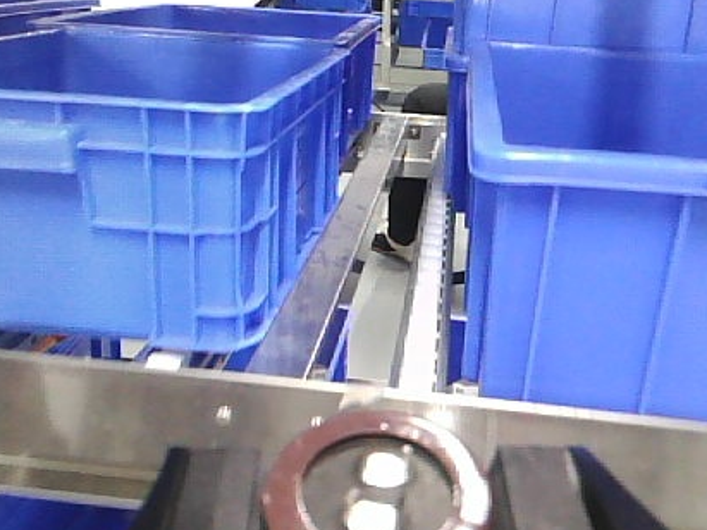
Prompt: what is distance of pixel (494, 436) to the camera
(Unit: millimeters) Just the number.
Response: 482

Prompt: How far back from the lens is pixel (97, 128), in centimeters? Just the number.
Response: 49.0

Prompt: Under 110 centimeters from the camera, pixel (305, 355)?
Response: Yep.

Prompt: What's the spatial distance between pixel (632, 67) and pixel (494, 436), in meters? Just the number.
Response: 0.508

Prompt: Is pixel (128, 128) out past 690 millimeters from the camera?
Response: Nope.

